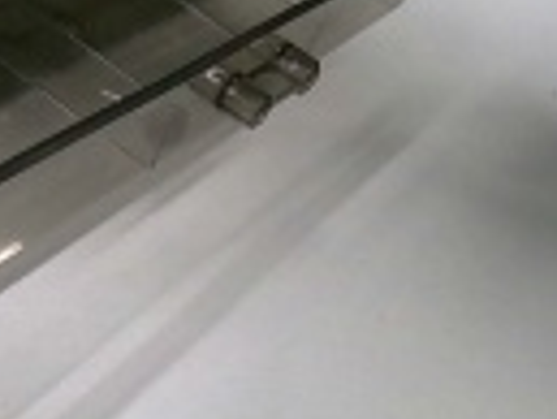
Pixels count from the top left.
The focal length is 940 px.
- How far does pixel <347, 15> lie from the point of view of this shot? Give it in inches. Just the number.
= 11.0
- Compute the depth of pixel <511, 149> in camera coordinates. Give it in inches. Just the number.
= 13.7
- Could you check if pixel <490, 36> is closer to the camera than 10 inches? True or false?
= False
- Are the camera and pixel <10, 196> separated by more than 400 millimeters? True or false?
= False
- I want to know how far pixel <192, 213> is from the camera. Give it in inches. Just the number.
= 10.3
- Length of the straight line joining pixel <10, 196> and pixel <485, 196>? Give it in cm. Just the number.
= 19.7
